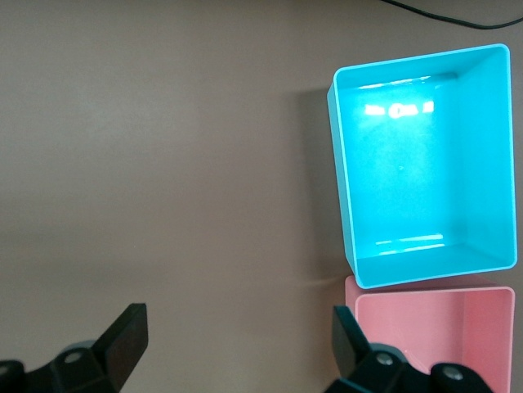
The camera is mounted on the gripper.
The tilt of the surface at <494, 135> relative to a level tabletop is 88°.
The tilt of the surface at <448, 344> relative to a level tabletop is 0°.
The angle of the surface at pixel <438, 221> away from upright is 89°.
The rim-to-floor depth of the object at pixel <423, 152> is 10 cm.
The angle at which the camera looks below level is 84°.
